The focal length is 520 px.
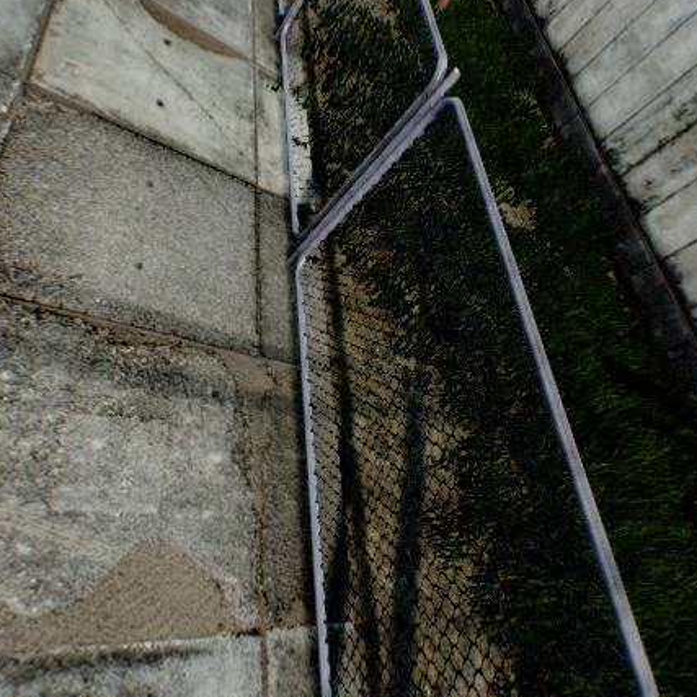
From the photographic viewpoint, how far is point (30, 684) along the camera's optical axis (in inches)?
97.6

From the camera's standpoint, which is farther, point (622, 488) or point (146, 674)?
point (622, 488)

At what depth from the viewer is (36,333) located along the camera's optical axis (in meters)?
3.28

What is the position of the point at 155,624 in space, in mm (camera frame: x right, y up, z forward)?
(-1077, -1542, 2907)

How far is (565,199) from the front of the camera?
10811 mm

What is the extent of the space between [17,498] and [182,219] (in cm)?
253

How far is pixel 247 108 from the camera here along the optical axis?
5.77 metres

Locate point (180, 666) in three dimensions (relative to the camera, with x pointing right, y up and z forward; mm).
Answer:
(-933, -1765, 2879)

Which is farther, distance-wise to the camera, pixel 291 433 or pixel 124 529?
pixel 291 433

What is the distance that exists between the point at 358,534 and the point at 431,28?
389cm

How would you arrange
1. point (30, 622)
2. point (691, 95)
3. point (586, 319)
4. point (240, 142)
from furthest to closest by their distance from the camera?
point (691, 95), point (586, 319), point (240, 142), point (30, 622)

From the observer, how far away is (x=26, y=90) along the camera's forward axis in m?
4.12

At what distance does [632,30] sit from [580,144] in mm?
2813

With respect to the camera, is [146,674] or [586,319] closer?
[146,674]

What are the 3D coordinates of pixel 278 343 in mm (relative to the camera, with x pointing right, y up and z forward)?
(-596, 39, 4429)

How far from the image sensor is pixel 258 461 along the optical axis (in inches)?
149

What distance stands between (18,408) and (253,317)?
6.14 feet

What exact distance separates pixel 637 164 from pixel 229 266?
10.9m

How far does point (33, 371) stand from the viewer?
10.4ft

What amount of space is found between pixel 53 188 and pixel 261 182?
202 cm

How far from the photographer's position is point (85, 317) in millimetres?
3520

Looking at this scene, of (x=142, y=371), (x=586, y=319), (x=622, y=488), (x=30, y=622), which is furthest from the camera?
(x=586, y=319)

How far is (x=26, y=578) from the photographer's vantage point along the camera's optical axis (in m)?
2.67
